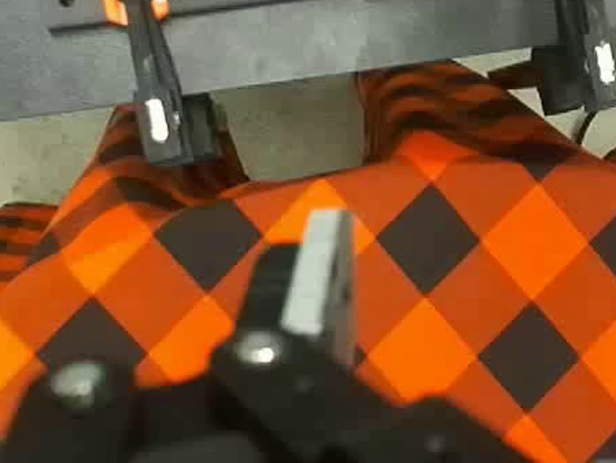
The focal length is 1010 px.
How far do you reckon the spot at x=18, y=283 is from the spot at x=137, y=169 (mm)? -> ~120 mm
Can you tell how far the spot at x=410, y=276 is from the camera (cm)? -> ~51.0 cm
